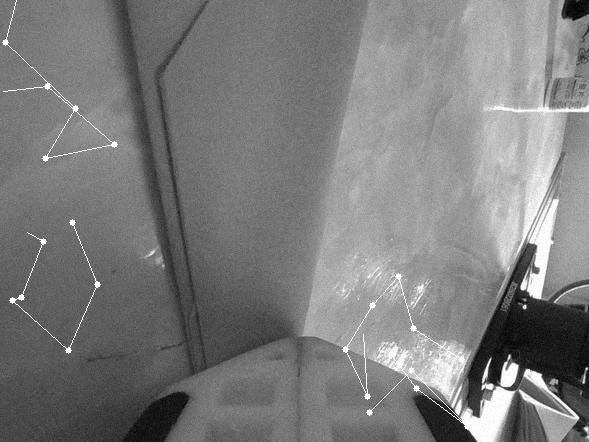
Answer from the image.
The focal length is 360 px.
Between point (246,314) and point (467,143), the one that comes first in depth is point (246,314).
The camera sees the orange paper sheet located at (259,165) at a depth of 7.2 centimeters.
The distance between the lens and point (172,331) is 6.8 centimeters.
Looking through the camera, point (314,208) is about 8.7 centimeters away.
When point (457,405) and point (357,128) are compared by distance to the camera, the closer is point (357,128).
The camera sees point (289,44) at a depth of 7.0 centimeters.
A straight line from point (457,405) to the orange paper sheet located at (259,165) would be 30.4 centimeters long.
